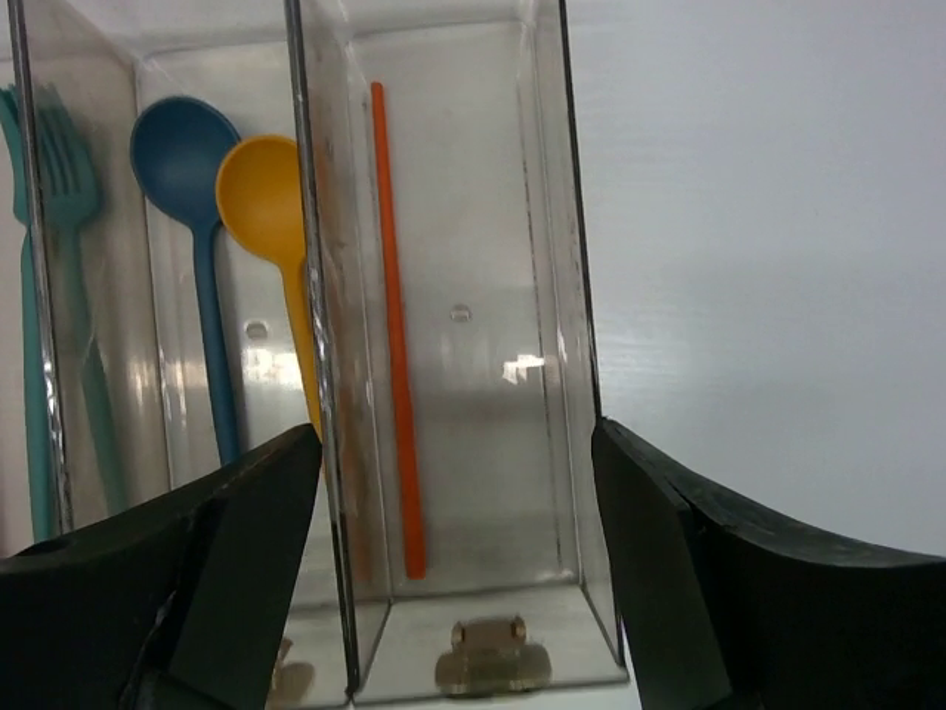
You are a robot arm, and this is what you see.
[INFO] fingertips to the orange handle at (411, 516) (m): 0.091
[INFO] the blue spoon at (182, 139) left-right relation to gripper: left
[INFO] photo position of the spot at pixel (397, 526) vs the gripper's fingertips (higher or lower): lower
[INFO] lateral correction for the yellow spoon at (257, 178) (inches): 2.9 left
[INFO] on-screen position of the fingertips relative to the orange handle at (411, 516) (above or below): above
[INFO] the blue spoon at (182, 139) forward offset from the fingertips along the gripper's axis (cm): 11.6
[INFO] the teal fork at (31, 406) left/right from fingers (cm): 16.5 left
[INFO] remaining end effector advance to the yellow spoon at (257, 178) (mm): 105
